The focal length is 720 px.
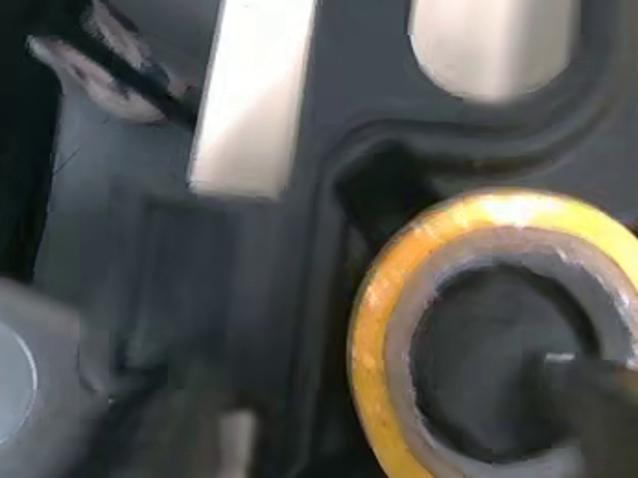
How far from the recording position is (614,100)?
11.3cm

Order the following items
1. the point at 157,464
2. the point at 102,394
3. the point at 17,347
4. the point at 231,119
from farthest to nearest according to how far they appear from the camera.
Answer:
1. the point at 17,347
2. the point at 231,119
3. the point at 102,394
4. the point at 157,464

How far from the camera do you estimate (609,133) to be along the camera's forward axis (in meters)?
0.112

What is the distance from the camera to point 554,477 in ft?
0.326

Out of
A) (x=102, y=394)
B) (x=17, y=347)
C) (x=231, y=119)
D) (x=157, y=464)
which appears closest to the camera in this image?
(x=157, y=464)

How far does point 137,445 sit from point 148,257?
29 millimetres

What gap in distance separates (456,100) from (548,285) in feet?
0.104

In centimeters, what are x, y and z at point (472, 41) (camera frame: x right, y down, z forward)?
(2.7, -3.4, 13.0)

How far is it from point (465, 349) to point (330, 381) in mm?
20

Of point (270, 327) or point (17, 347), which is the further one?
point (17, 347)

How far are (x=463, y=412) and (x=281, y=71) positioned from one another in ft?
0.250

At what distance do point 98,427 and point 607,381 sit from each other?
0.220 feet

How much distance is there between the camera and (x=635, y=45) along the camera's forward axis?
4.51 inches

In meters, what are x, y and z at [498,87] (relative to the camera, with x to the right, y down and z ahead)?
(0.031, -0.026, 0.127)

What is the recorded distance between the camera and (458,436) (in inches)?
4.04

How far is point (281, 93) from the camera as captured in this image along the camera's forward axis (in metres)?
0.143

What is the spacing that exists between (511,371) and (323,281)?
0.031 metres

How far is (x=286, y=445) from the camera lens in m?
0.101

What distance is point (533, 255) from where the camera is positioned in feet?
0.345

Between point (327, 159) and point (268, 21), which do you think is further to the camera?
point (268, 21)

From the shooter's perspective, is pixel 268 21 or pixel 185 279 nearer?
pixel 185 279

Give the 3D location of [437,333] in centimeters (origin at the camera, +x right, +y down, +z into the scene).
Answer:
(1.7, 1.4, 10.6)

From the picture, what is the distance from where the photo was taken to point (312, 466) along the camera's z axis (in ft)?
0.337
